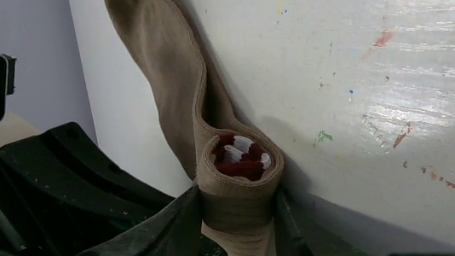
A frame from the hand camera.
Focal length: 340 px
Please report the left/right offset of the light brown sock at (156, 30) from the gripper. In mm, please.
Something like 53 millimetres left.

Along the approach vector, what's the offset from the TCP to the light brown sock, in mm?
Around 108 millimetres to go.

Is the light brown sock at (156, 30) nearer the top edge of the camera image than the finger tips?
Yes.

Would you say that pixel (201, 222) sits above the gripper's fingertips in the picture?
No.

